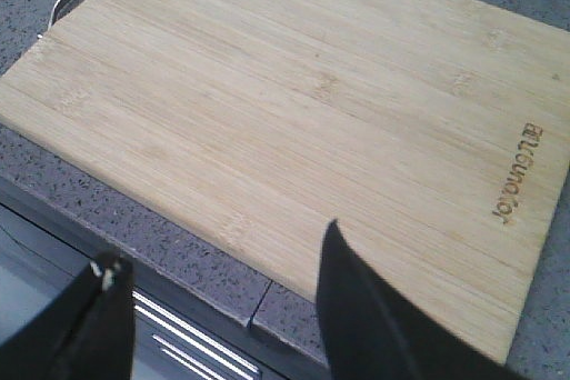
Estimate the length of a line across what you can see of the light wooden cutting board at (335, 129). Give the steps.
Actual size ≈ 32.5 cm
Opposite edges: (52, 30), (554, 206)
Size in pixels = √((554 − 52)² + (206 − 30)²) = 532 px
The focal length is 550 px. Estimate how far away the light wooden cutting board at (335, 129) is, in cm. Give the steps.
Distance from the camera = focal length × actual size / size in pixels = 550 × 32.5 / 532 = 33.6 cm
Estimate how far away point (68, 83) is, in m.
0.356
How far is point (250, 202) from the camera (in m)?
0.307
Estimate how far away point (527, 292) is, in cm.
27.5
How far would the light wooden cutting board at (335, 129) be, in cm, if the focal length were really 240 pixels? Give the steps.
Distance from the camera = focal length × actual size / size in pixels = 240 × 32.5 / 532 = 14.7 cm
